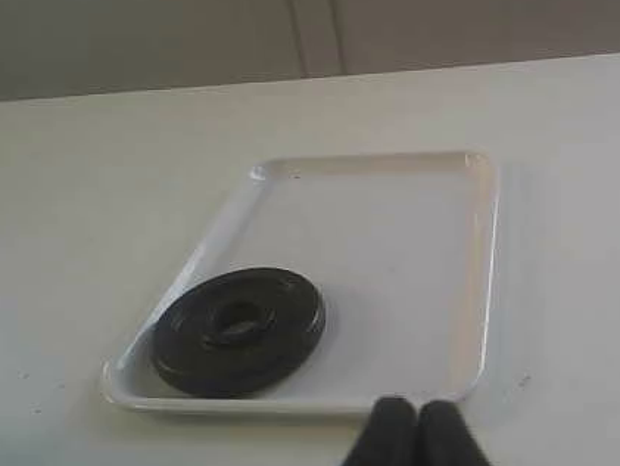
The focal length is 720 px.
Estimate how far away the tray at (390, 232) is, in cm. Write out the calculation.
True span ≈ 19.7 cm
Edges: (171, 283), (489, 283)
Span in pixels = 489 − 171 = 318 px
Distance = focal length × true span ÷ span in pixels = 720 × 19.7 ÷ 318 = 44.6 cm
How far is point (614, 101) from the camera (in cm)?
58.8
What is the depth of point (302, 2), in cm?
76.1
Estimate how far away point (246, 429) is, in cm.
35.1
